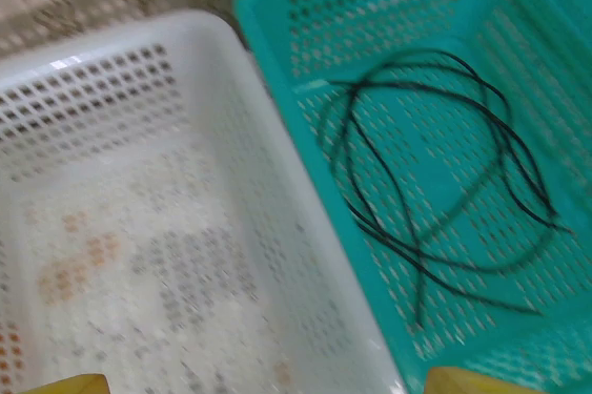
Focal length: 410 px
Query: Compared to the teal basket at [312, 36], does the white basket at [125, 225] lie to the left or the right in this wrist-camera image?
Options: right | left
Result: left
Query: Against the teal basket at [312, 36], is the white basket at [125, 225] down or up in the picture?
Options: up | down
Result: down
